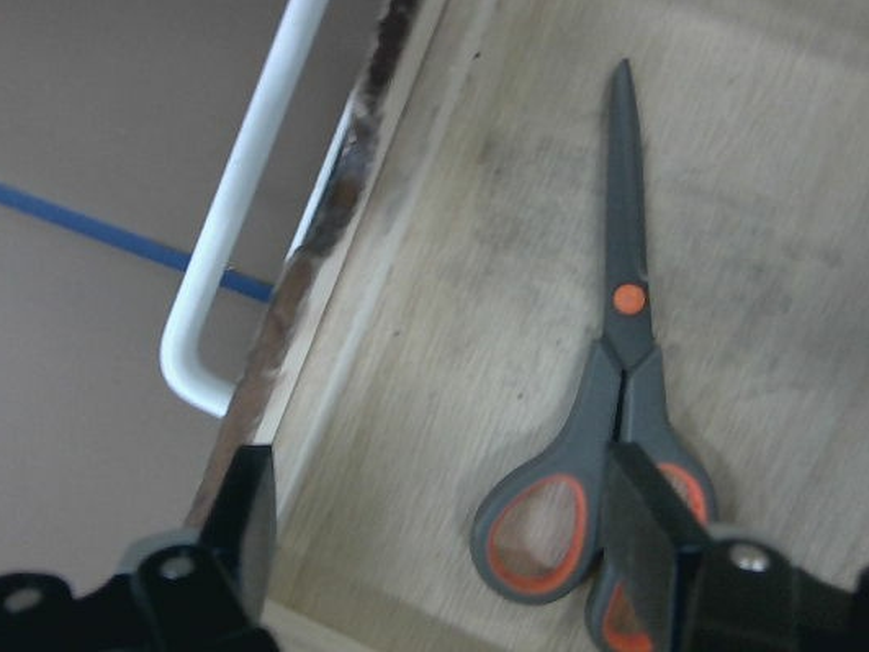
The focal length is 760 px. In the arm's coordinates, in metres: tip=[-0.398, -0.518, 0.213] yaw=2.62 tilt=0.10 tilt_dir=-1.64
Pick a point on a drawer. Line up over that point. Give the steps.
Drawer: at (432, 323)
Where the gripper would land: (427, 428)
Offset right in the image ≈ 0.002 m
Offset up in the image ≈ 0.036 m
Image right, in the arm's axes = (cos(yaw), sin(yaw)) = (cos(2.62), sin(2.62)) = (-0.867, 0.498)
Image up, in the arm's axes = (-sin(yaw), cos(yaw)) = (-0.498, -0.867)
Move = offset right · image right + offset up · image up = 0.002 · (-0.867, 0.498) + 0.036 · (-0.498, -0.867) = (-0.020, -0.030) m
Goal = tip + move = (-0.398, -0.518) + (-0.020, -0.030) = (-0.418, -0.548) m
Length of the move = √((-0.020)² + (-0.030)²) = 0.036 m
Lined up already (within 0.02 m)? 0.036 ≥ 0.02, so no
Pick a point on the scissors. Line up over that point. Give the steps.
Scissors: at (553, 495)
Where the gripper would land: (427, 428)
Offset right in the image ≈ 0.039 m
Offset up in the image ≈ -0.018 m
Image right, in the arm's axes = (cos(yaw), sin(yaw)) = (cos(2.62), sin(2.62)) = (-0.867, 0.498)
Image up, in the arm's axes = (-sin(yaw), cos(yaw)) = (-0.498, -0.867)
Move = offset right · image right + offset up · image up = 0.039 · (-0.867, 0.498) + (-0.018) · (-0.498, -0.867) = (-0.025, 0.035) m
Goal = tip + move = (-0.398, -0.518) + (-0.025, 0.035) = (-0.423, -0.483) m
Length of the move = √((-0.025)² + 0.035²) = 0.043 m
Lined up already (within 0.02 m)? 0.043 ≥ 0.02, so no
